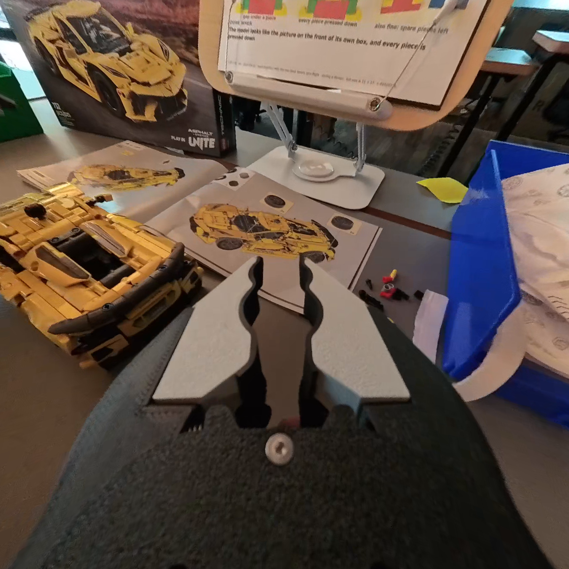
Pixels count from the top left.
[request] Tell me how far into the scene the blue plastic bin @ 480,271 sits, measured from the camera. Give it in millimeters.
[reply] 193
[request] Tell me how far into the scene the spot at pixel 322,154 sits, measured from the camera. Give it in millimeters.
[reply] 481
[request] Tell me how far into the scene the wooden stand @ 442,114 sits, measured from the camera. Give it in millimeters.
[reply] 241
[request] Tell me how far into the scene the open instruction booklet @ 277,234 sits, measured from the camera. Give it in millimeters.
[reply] 313
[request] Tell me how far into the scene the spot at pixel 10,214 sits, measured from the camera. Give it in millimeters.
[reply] 212
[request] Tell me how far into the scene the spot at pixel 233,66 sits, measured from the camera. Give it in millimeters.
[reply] 311
